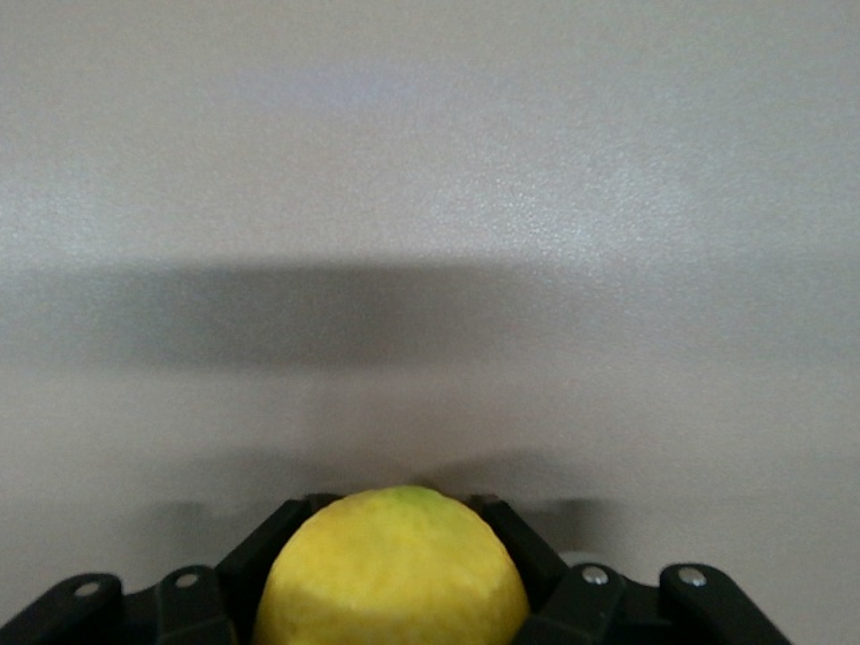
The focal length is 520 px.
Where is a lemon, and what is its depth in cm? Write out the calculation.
Location: (395, 565)
Endpoints: (273, 565), (513, 565)
Size in pixels = 513 - 273 = 240 px
Actual size ≈ 5.3 cm
Depth = focal length × actual size / size in pixels = 520 × 5.3 / 240 = 11.5 cm
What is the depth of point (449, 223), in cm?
13.7
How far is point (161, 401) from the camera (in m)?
0.145
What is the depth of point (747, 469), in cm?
14.2
